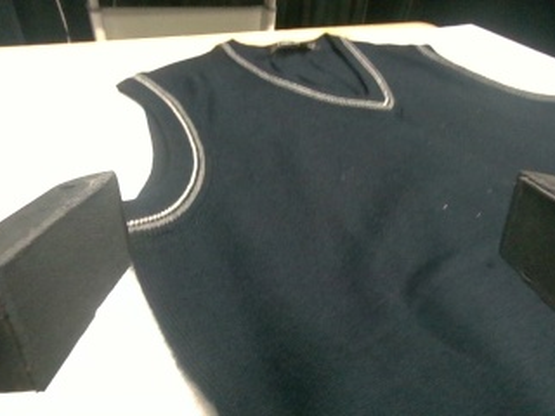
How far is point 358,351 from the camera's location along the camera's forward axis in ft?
0.48

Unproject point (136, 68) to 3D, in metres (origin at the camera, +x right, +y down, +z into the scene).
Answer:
(-0.127, -0.126, 0.344)

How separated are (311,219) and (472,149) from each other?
166 millimetres

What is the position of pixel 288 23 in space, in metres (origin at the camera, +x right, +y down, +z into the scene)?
(0.069, -1.097, 2.229)

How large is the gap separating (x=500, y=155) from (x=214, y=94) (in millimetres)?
233

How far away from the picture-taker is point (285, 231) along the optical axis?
19.5cm

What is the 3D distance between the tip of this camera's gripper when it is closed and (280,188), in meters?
0.12

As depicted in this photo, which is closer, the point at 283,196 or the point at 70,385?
the point at 70,385

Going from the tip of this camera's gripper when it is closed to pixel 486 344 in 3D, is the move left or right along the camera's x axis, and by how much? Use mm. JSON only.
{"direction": "right", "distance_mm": 80}

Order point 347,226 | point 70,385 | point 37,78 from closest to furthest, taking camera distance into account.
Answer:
point 70,385 → point 347,226 → point 37,78

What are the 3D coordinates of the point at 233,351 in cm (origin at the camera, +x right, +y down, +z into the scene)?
(-1.7, 5.6, 14.7)

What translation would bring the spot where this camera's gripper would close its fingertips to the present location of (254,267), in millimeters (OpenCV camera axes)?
(-21, 32, 65)

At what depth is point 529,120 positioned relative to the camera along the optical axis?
1.129 ft

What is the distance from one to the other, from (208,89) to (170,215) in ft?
0.53

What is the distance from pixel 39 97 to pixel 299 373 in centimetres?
27.5

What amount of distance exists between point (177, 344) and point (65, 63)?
0.30 m

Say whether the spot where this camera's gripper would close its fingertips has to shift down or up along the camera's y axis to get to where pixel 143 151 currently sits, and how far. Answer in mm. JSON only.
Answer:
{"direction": "up", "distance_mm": 32}

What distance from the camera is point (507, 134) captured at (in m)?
0.32

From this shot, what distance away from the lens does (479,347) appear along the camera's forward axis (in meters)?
0.15

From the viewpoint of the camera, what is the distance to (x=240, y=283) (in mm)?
166

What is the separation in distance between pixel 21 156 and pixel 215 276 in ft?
0.50

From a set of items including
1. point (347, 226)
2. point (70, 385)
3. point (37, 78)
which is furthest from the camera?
point (37, 78)

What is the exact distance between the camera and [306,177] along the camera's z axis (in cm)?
23.6

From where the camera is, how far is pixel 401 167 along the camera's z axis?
0.26 meters

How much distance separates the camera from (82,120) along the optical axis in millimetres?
270
